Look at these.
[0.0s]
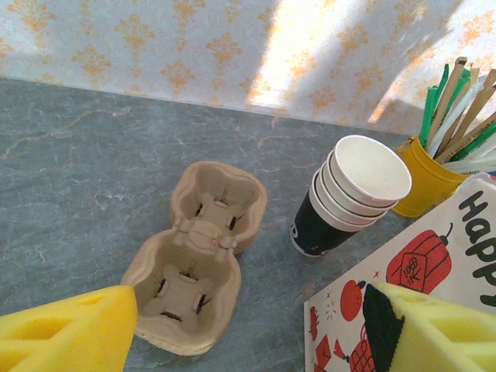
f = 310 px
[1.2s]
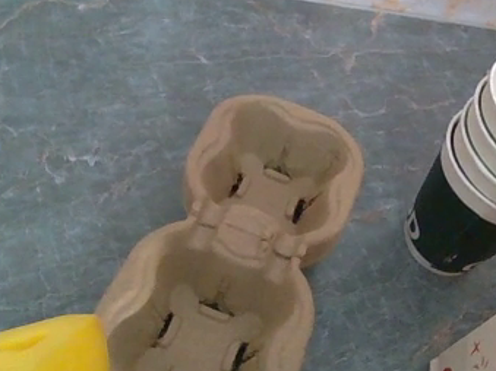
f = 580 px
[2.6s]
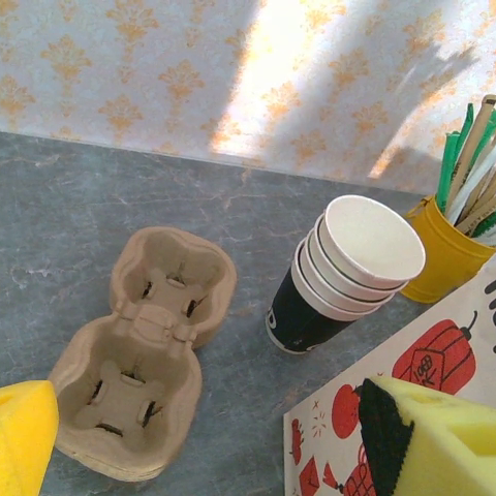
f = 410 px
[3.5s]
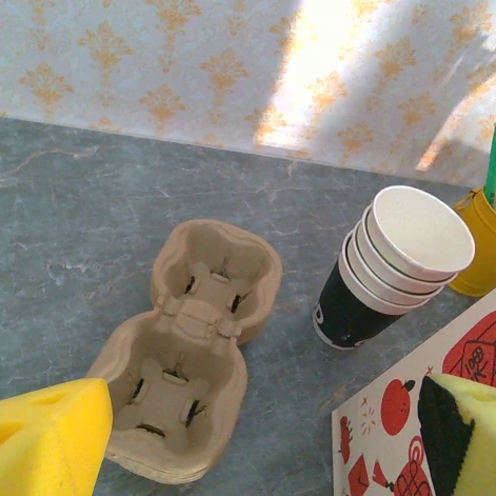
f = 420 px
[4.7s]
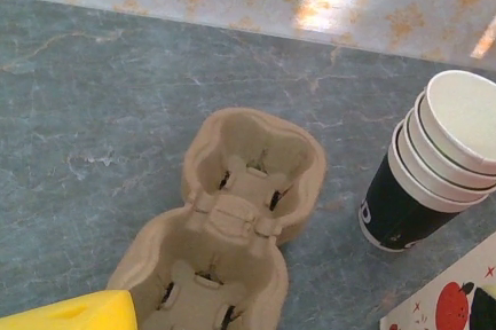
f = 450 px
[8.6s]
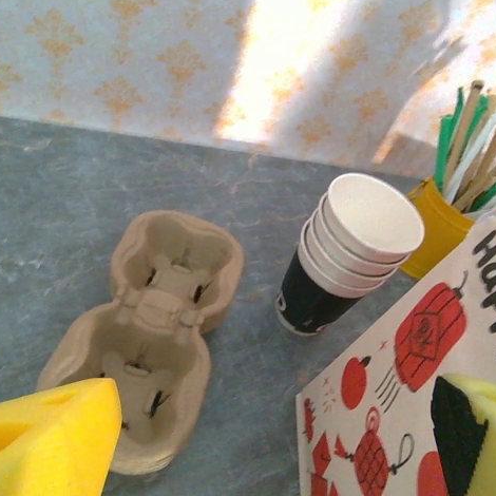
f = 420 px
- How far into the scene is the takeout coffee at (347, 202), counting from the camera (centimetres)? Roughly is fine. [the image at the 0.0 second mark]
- Around 31 centimetres.
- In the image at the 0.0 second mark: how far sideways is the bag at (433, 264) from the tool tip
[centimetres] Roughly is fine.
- Right: 12 centimetres.
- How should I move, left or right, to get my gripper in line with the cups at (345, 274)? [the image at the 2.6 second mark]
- Right.
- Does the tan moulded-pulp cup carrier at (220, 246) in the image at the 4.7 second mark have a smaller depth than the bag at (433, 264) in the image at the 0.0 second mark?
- No.
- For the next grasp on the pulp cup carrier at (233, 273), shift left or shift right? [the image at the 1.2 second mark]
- Left.
